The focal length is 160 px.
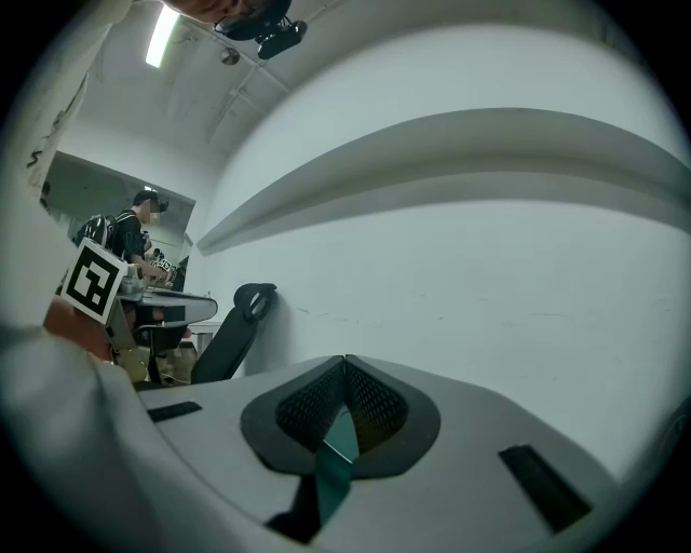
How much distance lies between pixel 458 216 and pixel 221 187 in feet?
6.990

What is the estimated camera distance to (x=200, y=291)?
1.781 m

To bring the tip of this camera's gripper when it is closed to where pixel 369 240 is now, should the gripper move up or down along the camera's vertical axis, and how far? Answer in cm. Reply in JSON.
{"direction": "up", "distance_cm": 16.1}

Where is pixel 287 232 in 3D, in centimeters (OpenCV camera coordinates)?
(-28.0, -20.6, 74.4)

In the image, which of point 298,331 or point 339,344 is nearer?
point 339,344

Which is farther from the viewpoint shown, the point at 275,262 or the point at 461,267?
the point at 275,262

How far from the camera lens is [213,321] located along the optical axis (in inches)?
36.76

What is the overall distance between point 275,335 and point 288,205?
2.105 feet

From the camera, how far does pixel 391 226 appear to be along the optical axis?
45.9cm

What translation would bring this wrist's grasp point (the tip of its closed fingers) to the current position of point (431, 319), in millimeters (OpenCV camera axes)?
(212, 52, 251)

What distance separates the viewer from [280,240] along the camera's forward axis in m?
0.769

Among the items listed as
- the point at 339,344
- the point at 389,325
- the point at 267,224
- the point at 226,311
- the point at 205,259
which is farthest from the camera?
the point at 205,259

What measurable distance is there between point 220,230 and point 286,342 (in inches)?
49.28

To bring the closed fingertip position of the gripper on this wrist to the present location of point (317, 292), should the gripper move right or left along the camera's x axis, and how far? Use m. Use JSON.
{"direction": "left", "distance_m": 0.092}

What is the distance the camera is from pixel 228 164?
5.346 ft

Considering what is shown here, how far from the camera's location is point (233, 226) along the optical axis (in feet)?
3.642

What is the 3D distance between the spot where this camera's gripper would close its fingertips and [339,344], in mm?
408

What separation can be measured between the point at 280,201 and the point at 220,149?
264.7 centimetres

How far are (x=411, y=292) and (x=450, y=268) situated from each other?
112 millimetres

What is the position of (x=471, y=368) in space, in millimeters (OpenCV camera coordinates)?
(282, 210, 283)

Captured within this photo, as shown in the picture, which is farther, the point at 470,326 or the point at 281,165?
the point at 281,165

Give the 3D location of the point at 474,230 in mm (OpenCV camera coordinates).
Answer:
(315, -110, 332)

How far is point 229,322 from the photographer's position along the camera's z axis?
69.8cm

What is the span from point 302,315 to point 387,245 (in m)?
0.391

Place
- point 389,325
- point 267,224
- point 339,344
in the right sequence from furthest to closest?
1. point 267,224
2. point 339,344
3. point 389,325

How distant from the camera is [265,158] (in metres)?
0.767

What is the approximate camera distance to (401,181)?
46.3 centimetres
